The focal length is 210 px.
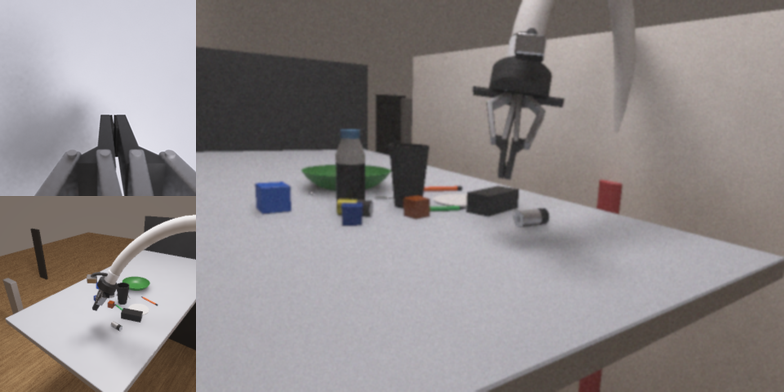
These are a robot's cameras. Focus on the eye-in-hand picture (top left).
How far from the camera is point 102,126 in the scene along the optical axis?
0.126 meters

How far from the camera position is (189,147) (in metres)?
0.238

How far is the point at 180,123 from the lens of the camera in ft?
0.789

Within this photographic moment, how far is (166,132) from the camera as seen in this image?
0.238 metres

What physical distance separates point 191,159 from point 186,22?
16.0 centimetres

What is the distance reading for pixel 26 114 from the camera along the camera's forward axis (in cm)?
22.7

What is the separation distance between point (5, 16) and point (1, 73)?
66 mm

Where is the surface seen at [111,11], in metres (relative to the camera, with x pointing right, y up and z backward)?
(0.016, 0.102, -0.247)

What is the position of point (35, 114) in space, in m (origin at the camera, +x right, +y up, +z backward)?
(-0.069, -0.018, -0.227)

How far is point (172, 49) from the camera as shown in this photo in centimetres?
24.9

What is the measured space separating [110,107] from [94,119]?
0.073 feet

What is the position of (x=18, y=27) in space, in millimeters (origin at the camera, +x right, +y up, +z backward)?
(-90, 80, -236)

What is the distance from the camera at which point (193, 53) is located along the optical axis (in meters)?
0.251

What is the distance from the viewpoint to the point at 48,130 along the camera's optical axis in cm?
22.7

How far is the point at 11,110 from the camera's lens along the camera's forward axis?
0.226 meters
